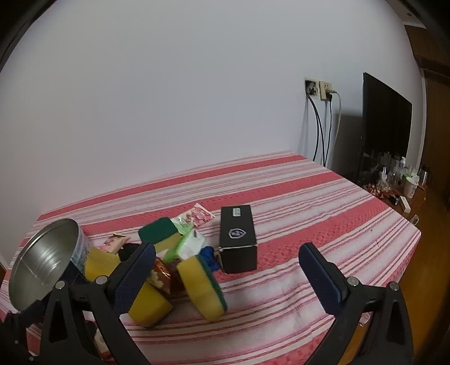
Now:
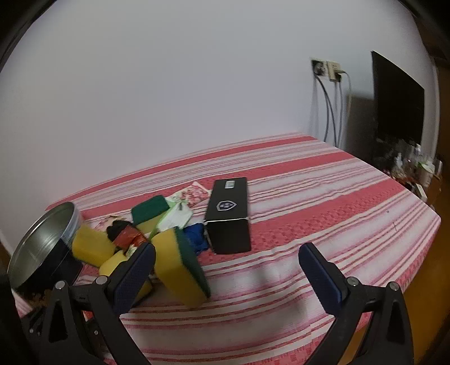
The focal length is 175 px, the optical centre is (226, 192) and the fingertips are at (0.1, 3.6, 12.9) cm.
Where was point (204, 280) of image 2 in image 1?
[222, 296]
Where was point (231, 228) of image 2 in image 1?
[240, 251]
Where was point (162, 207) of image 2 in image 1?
[171, 230]
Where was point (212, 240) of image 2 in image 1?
[223, 262]
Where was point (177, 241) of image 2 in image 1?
[201, 267]
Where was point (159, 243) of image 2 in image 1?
[185, 269]
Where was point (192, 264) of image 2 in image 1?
[212, 283]
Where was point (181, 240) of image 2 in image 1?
[202, 265]
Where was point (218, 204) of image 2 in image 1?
[230, 231]
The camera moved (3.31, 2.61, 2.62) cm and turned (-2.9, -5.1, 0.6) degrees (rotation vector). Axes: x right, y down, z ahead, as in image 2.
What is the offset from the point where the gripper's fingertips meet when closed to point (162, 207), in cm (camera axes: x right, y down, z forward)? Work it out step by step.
Same point in image 1: (171, 230)
Lens distortion: small
Without the rotation = (171, 230) rotated by (2.9, 5.1, -0.6) degrees = (188, 221)
Disparity in x = 188 - 162 = 26 px
Pixels from centre = 188 - 226 = -38 px
Depth = (focal length · move right - pixels from centre · move ahead) / disparity = (175 · 3.31 - (-38) · 2.62) / 26 = (579.25 - (-99.56)) / 26 = 678.81 / 26 = 26.1 cm
Right of the camera ≈ -10.0 cm
Down from the camera ≈ 2.4 cm
From the fingertips = (right, down, depth) - fingertips = (-10.0, 2.4, 26.1) - (0.1, 3.6, 12.9) = (-10.1, -1.2, 13.2) cm
Is that point where the fingertips would close? no
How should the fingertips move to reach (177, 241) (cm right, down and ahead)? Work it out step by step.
Same point in image 1: (201, 267)
Lens distortion: small
Without the rotation = (201, 267) rotated by (2.9, 5.1, -0.6) degrees = (218, 256)
Disparity in x = 218 - 177 = 41 px
Pixels from centre = 218 - 226 = -8 px
Depth = (focal length · move right - pixels from centre · move ahead) / disparity = (175 · 3.31 - (-8) · 2.62) / 41 = (579.25 - (-20.96)) / 41 = 600.21 / 41 = 14.6 cm
Right of the camera ≈ -4.4 cm
Down from the camera ≈ 4.4 cm
From the fingertips = (right, down, depth) - fingertips = (-4.4, 4.4, 14.6) - (0.1, 3.6, 12.9) = (-4.5, 0.8, 1.7) cm
Is that point where the fingertips would close? maybe
